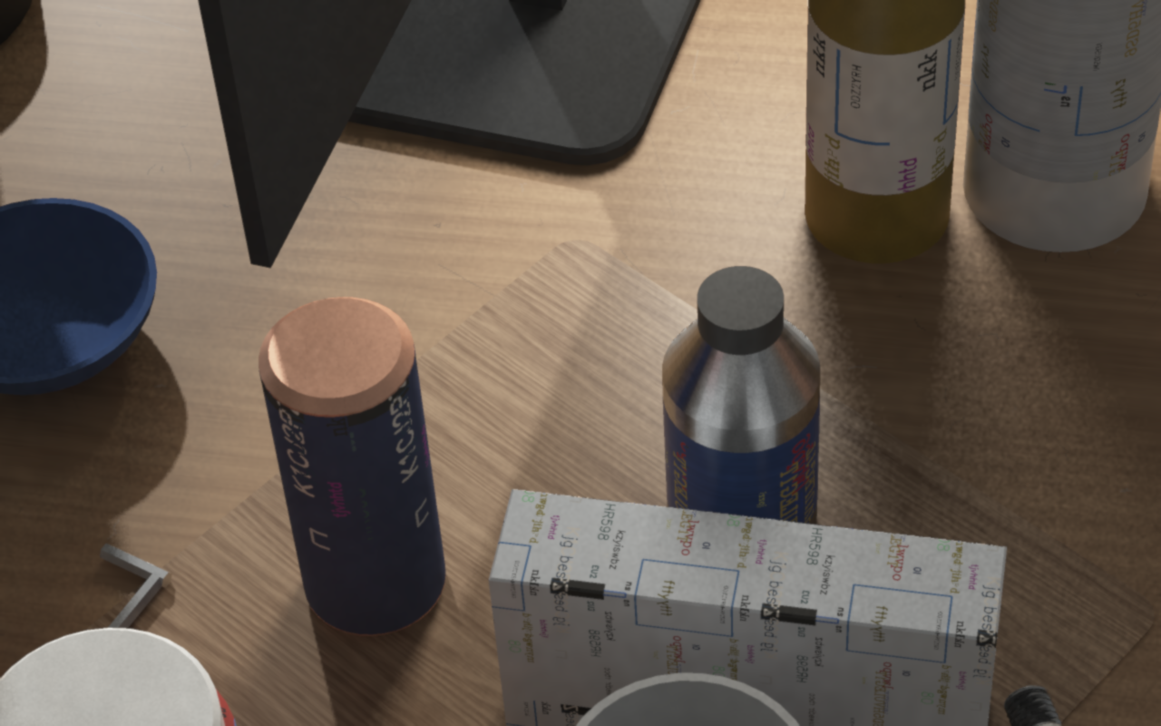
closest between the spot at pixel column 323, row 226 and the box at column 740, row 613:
The box at column 740, row 613
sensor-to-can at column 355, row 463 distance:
0.956 metres
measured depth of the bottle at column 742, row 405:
0.978 metres
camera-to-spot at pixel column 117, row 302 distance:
1.144 metres
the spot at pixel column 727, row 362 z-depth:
0.974 metres
